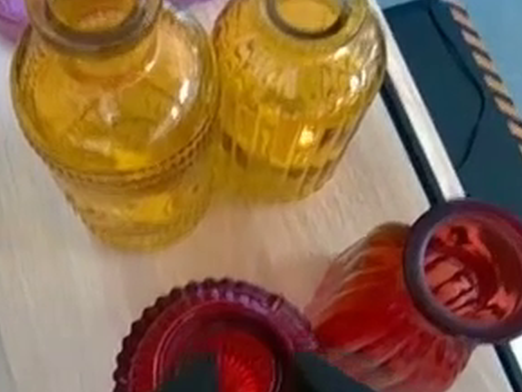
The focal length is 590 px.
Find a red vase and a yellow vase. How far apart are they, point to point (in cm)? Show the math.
Red vase: at (436, 289), depth: about 14.5 cm
Yellow vase: at (114, 71), depth: about 15.4 cm
Offset across the image: about 9.9 cm
Depth offset = 15.4 - 14.5 = 0.9 cm
Total distance = sqrt(offset across the image^2 + depth offset^2) = sqrt(9.9^2 + 0.9^2) = 9.9 cm
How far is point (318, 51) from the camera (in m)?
0.180
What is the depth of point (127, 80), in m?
0.160
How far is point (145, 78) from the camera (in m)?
0.162
